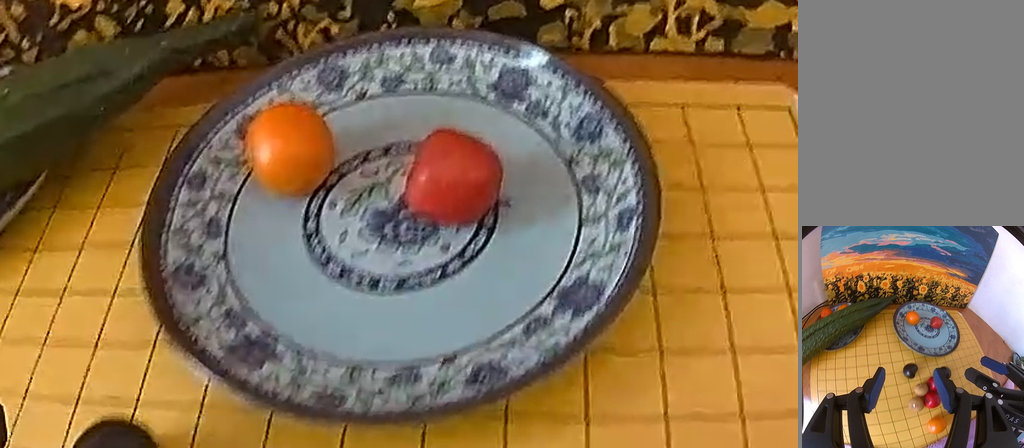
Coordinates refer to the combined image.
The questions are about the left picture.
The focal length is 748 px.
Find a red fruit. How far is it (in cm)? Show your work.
Pixel: (452, 177)
Endpoints: (443, 227), (465, 134)
Size in pixels = sqrt((465 - 443)**2 + (227 - 134)**2) = 96 px
Actual size ~ 3.1 cm
Distance = focal length * actual size / size in pixels = 748 * 3.1 / 96 = 24.2 cm
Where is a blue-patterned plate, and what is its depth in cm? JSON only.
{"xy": [549, 345], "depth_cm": 20.7}
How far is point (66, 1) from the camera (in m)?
0.324
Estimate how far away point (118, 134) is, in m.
0.326
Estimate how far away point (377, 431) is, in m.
0.216
